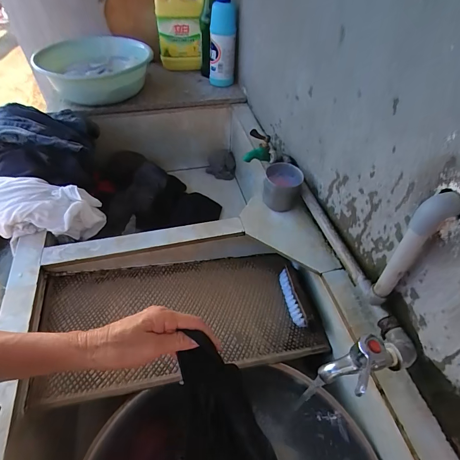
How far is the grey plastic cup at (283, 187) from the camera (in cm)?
58.4
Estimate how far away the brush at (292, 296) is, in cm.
53.6
